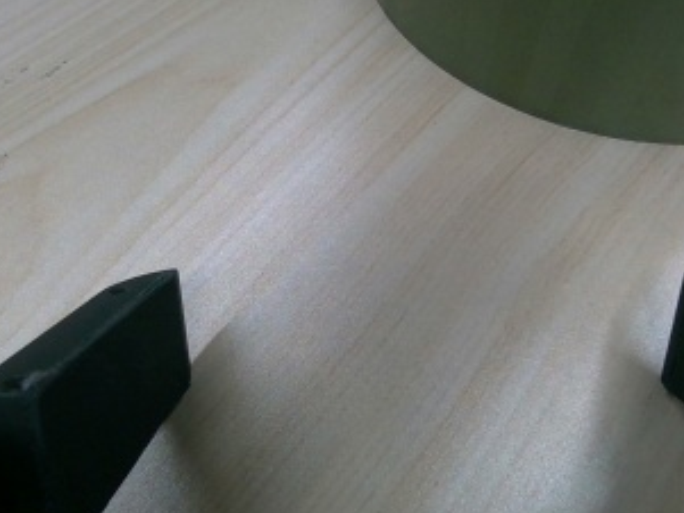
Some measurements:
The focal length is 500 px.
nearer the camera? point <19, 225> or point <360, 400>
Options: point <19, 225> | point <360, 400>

point <360, 400>

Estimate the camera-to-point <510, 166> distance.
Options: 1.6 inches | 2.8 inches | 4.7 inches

4.7 inches

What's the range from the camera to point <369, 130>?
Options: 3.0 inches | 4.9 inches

4.9 inches

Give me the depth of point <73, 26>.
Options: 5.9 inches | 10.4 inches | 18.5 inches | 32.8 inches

5.9 inches

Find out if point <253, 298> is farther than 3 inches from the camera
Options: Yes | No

Yes

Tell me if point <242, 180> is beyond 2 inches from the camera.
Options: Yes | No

Yes

